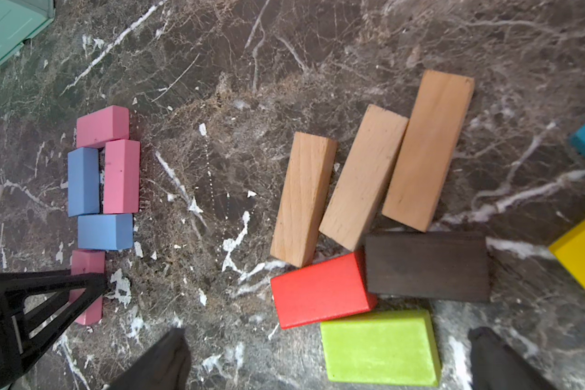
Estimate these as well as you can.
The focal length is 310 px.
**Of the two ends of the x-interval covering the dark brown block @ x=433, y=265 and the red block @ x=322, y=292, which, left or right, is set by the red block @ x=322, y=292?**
left

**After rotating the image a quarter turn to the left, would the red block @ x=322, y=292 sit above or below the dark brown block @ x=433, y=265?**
below

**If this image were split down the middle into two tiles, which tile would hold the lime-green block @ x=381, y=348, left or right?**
right

